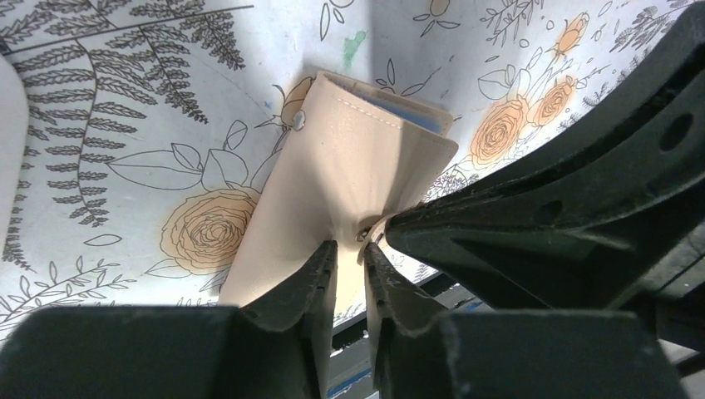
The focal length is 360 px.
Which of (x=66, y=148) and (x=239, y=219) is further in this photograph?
(x=239, y=219)

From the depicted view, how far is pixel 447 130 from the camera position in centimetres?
16.2

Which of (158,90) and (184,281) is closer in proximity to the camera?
(158,90)

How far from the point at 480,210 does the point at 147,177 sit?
0.344 ft

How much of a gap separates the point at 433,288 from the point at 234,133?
0.209 metres

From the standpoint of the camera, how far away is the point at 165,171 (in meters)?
0.108

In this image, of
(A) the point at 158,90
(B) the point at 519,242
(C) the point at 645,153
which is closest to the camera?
(C) the point at 645,153

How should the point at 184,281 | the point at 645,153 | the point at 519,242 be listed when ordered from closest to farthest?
the point at 645,153 < the point at 519,242 < the point at 184,281

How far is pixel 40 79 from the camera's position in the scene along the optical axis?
0.080m

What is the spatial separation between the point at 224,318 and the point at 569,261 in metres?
0.112

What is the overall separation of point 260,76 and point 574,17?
0.151 meters

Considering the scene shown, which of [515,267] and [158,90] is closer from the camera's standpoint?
[158,90]

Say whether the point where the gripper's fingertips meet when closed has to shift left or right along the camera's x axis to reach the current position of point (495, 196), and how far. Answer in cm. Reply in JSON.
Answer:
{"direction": "right", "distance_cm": 4.9}

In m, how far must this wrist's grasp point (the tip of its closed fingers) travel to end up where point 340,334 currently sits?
0.116

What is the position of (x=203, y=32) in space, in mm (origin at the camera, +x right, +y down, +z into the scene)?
(-39, -44, 91)

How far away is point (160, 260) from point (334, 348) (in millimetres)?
155

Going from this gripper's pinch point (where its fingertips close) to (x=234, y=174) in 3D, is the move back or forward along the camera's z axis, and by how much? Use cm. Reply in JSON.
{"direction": "back", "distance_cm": 2.8}

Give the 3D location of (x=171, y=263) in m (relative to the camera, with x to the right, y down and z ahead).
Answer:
(-0.067, 0.022, 0.130)

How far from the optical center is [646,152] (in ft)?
0.236

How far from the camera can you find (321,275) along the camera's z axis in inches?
4.01

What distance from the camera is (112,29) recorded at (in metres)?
0.081

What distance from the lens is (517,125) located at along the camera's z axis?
7.65 inches

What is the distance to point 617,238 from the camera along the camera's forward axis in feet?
0.279

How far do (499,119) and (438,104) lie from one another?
0.156ft

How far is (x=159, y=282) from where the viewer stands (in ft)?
0.434

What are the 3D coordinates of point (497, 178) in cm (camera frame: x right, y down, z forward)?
(4.9, -0.9, 12.3)

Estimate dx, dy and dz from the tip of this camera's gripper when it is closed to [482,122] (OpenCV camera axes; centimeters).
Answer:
(6.6, -5.9, 2.7)
